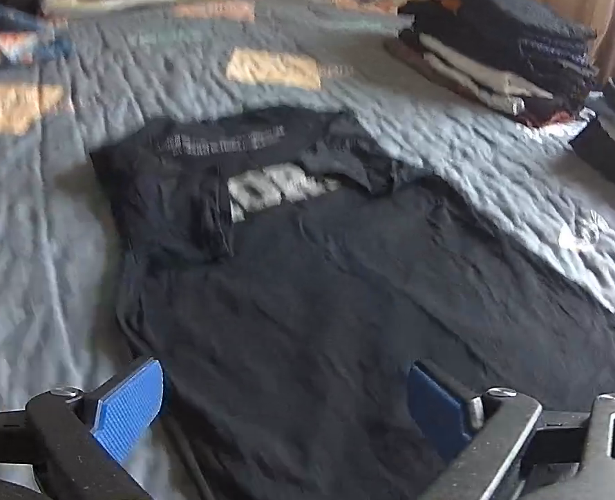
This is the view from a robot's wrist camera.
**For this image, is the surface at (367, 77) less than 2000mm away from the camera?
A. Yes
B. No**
A

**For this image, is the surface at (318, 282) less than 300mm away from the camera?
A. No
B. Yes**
A

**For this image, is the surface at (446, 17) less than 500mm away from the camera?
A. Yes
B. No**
B

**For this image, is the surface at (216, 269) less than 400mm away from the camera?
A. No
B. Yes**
A

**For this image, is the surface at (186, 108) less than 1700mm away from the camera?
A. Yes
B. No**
A

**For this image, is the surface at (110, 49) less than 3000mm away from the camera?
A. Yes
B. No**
A

